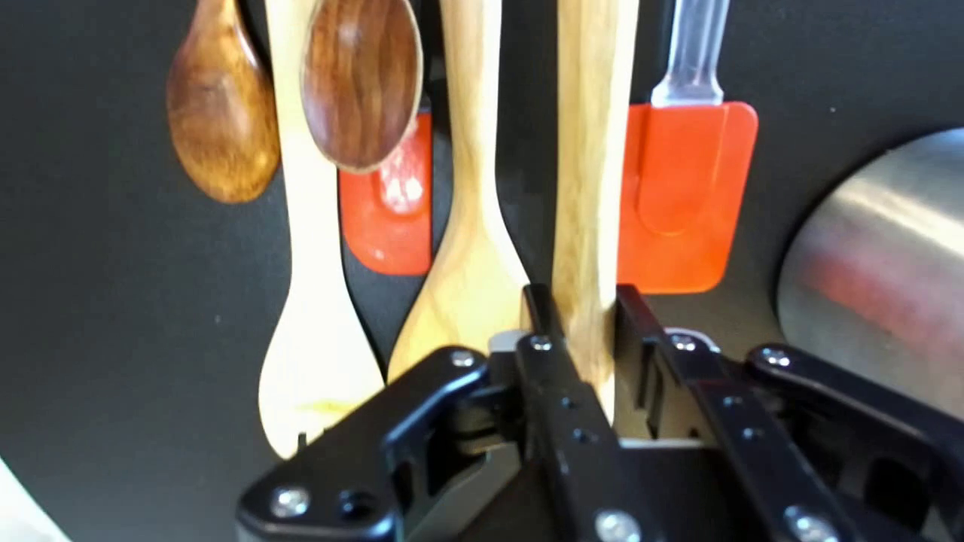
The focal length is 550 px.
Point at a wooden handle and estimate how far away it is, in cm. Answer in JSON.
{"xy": [593, 223], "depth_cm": 15.3}
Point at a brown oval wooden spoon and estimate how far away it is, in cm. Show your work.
Position in the image: (363, 55)
Edges: (302, 86), (421, 86)
Size in pixels = 421 - 302 = 119 px
Physical size ~ 4.2 cm
Depth = focal length * physical size / size in pixels = 550 * 4.2 / 119 = 19.4 cm
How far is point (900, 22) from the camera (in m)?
0.21
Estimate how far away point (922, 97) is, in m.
0.22
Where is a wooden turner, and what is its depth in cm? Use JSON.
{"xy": [319, 373], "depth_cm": 26.6}
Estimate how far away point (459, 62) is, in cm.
19.0
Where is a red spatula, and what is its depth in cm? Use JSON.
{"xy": [690, 132], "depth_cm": 21.9}
